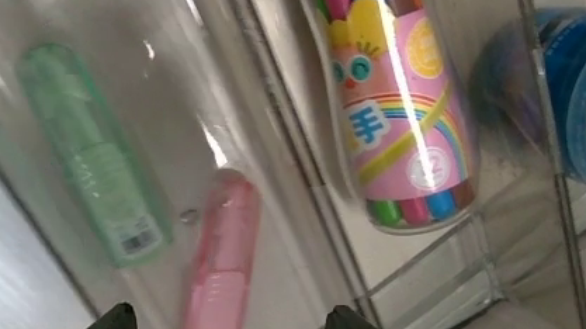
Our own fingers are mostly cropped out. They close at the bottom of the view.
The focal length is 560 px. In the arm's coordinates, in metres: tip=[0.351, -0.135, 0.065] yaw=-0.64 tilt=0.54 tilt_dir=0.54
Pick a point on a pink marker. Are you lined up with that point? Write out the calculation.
Pink marker: pixel (225, 253)
Spot straight below the gripper: (185, 219)
Gap right in the picture ≈ 0.017 m
Gap up in the picture ≈ -0.016 m
Picture right, in the arm's axes = (cos(yaw), sin(yaw)) = (cos(-0.64), sin(-0.64)) = (0.802, -0.597)
Picture up, in the arm's axes = (-sin(yaw), cos(yaw)) = (0.597, 0.802)
Move = gap right * picture right + gap up * picture up = 0.017 * (0.802, -0.597) + (-0.016) * (0.597, 0.802) = (0.004, -0.023) m
Goal = tip + move = (0.351, -0.135) + (0.004, -0.023) = (0.355, -0.158) m
Length of the move = sqrt(0.004^2 + (-0.023)^2) = 0.023 m
Lined up (within 0.02 m)? 0.023 >= 0.02, so no
